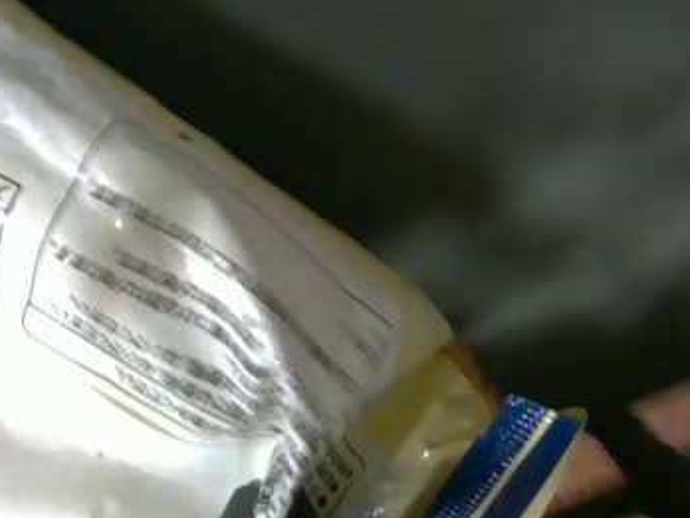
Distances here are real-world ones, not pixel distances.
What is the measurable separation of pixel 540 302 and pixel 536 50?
52 mm

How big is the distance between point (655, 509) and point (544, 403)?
36 millimetres

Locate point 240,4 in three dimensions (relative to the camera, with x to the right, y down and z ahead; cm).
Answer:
(-1.8, -4.4, 11.3)

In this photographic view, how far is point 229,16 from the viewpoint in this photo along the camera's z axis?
0.114 metres

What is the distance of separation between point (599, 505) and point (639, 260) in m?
0.051

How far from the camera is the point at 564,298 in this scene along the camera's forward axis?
0.469ft

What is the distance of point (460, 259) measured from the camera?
0.136 m

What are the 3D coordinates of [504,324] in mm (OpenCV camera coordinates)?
(34, 14, 143)

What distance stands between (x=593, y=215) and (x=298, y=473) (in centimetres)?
8.2

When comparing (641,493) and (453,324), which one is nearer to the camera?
(641,493)

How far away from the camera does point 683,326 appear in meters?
0.148

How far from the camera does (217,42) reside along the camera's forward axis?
0.115 metres

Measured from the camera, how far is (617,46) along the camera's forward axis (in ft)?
0.410

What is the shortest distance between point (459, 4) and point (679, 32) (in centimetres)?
4.1

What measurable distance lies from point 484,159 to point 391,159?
1.8 centimetres

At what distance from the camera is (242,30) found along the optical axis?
115 mm

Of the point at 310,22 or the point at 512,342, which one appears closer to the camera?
the point at 310,22

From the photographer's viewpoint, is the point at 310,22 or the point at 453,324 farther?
the point at 453,324

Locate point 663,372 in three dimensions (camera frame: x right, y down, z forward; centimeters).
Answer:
(6.6, 2.4, 14.2)

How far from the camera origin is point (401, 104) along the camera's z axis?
0.123 metres

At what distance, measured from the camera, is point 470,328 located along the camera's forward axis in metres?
0.142
